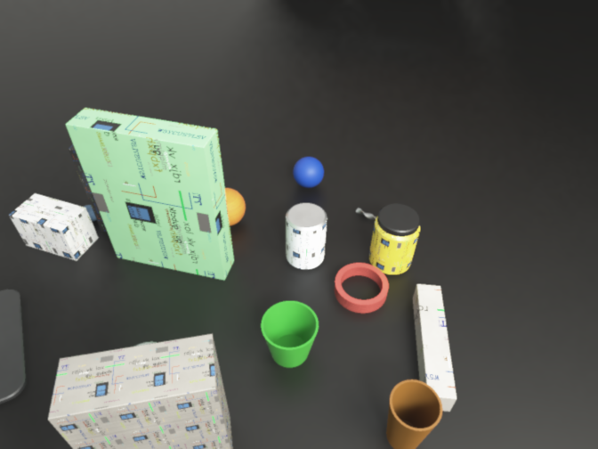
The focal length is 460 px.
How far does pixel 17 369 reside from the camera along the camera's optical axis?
713 millimetres

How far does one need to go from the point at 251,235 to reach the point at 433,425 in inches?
20.11

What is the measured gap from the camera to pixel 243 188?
1.046m

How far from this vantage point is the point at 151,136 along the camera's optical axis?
2.184ft

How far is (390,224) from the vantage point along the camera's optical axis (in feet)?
2.615

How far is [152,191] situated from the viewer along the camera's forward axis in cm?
73.7

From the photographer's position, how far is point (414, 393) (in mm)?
621

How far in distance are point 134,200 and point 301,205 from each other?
0.286 metres

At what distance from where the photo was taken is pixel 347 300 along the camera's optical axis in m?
0.795

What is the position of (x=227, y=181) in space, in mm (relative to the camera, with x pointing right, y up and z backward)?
(-165, 100, -1064)

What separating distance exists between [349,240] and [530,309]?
35.8 cm

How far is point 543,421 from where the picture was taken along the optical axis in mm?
668

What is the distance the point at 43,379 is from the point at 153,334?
0.552 ft

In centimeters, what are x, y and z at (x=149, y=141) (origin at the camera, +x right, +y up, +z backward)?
(-21.4, 12.0, -66.7)

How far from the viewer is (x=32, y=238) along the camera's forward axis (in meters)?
0.884

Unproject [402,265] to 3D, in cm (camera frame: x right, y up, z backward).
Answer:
(19.4, -7.7, -84.8)
